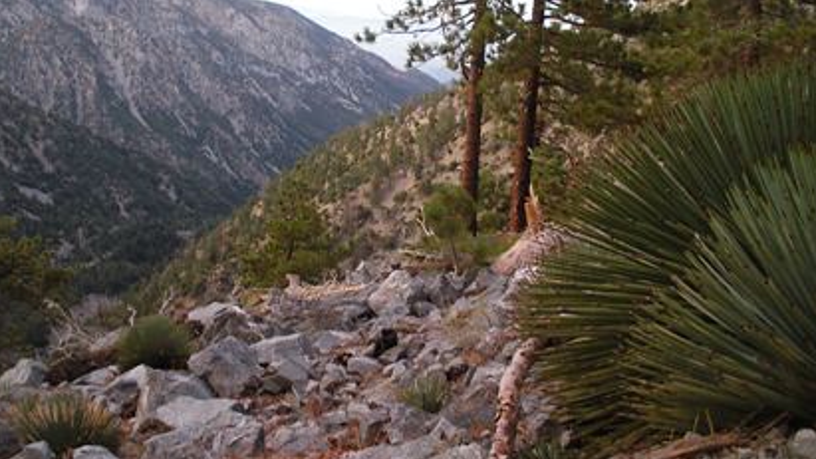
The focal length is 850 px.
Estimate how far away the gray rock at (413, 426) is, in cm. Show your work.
Edge pixels: (385, 425), (433, 424)
True size ≈ 33.8 cm
Size in the image = √((433 - 385)² + (425 - 424)²) = 48 px
Depth = focal length · true size / size in the image = 850 · 33.8 / 48 = 598.5 cm
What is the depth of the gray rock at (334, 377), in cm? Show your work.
Edge pixels: (336, 364), (327, 391)
True size ≈ 27.0 cm
Size in the image = √((336 - 327)² + (391 - 364)²) = 28 px
Depth = focal length · true size / size in the image = 850 · 27.0 / 28 = 819.6 cm
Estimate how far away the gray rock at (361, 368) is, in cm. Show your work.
Edge pixels: (346, 363), (380, 369)
True size ≈ 34.8 cm
Size in the image = √((380 - 346)² + (369 - 363)²) = 35 px
Depth = focal length · true size / size in the image = 850 · 34.8 / 35 = 845.1 cm
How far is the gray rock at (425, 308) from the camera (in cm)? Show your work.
Edge pixels: (410, 308), (437, 307)
True size ≈ 33.3 cm
Size in the image = √((437 - 410)² + (308 - 307)²) = 27 px
Depth = focal length · true size / size in the image = 850 · 33.3 / 27 = 1048.3 cm
